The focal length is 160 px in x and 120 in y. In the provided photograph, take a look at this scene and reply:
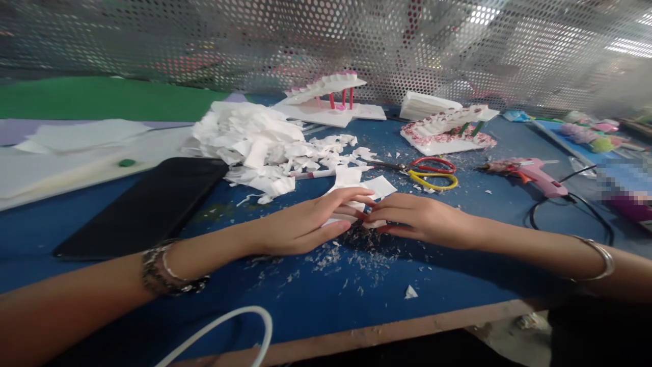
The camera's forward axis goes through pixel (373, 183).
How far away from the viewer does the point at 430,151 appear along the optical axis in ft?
1.090

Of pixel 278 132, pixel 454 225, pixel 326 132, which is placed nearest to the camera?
pixel 454 225

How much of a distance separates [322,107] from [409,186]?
321 mm

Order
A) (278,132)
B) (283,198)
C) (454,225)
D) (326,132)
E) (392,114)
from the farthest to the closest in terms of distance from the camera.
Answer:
(392,114), (326,132), (278,132), (283,198), (454,225)

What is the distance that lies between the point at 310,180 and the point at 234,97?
0.393 meters

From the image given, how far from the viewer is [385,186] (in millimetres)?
250

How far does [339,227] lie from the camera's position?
148 millimetres

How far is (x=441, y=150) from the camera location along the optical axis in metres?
0.338

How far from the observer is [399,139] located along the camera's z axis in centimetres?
36.7

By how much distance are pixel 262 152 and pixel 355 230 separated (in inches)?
8.00

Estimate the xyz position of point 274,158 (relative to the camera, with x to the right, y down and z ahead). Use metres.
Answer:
(-0.151, -0.050, 0.246)

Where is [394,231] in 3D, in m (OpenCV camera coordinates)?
(0.023, 0.072, 0.181)

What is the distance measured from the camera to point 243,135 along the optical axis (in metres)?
0.234

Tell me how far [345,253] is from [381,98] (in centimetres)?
49.8

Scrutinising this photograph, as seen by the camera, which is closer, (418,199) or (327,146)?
(418,199)

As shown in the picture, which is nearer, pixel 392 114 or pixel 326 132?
pixel 326 132

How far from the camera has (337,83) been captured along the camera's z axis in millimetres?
333

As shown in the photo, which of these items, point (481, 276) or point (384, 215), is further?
point (481, 276)

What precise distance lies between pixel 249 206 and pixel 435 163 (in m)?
0.317

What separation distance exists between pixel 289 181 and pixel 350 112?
27.3 centimetres

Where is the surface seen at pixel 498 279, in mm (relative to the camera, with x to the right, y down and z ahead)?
(144, 149, 188)

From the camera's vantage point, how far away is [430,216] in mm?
149

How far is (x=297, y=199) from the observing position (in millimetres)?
223
